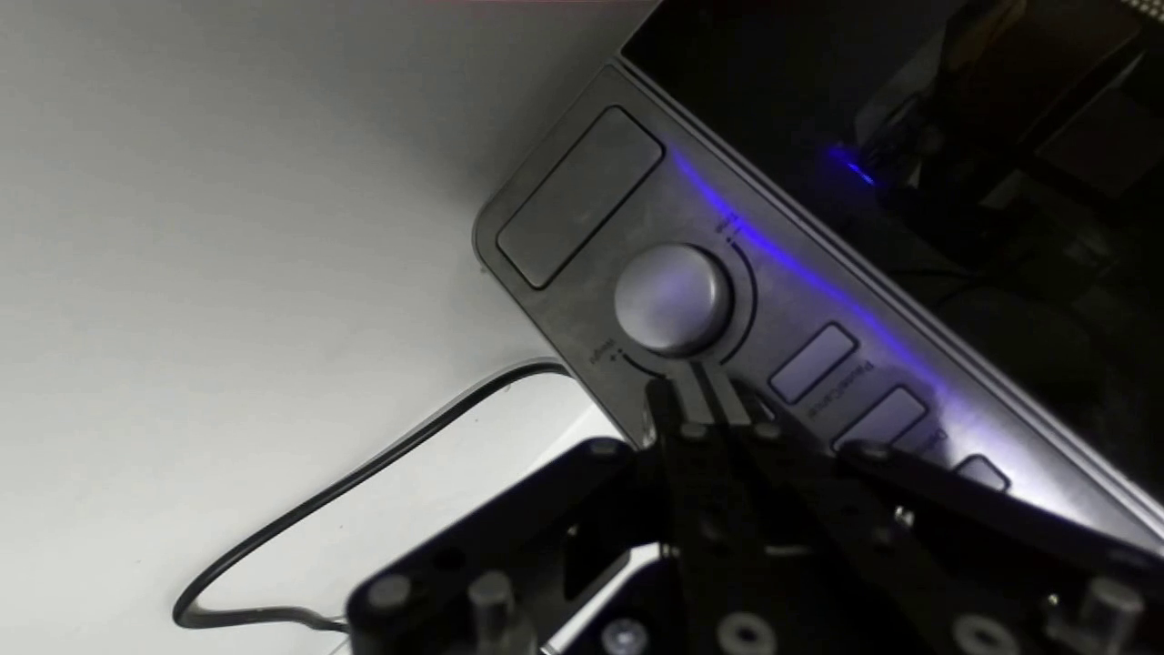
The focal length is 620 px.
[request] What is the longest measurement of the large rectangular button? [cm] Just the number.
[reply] 6
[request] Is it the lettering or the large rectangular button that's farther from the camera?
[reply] large rectangular button
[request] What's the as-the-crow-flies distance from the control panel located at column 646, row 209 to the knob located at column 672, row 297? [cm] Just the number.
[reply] 3
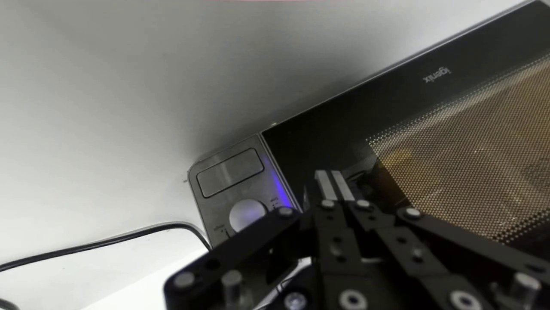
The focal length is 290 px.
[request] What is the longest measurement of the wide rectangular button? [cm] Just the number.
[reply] 6
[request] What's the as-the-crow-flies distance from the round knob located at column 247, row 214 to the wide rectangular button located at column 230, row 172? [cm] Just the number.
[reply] 5
